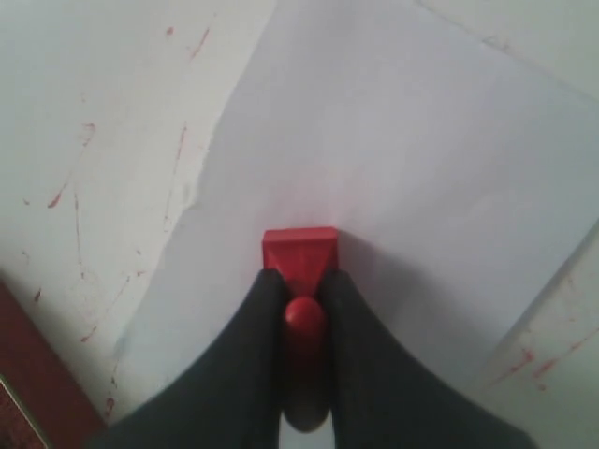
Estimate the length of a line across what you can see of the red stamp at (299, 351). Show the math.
Physical size ≈ 5.0 cm
Edges: (299, 228), (299, 429)
Size in pixels = 429 - 228 = 201 px
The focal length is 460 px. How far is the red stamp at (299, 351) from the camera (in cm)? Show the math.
Distance from the camera = focal length * physical size / size in pixels = 460 * 5.0 / 201 = 11.4 cm
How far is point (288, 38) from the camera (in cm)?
14.2
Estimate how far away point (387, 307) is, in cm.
14.1
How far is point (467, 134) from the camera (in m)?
0.129
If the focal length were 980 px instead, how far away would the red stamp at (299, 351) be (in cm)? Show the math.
Distance from the camera = focal length * physical size / size in pixels = 980 * 5.0 / 201 = 24.4 cm
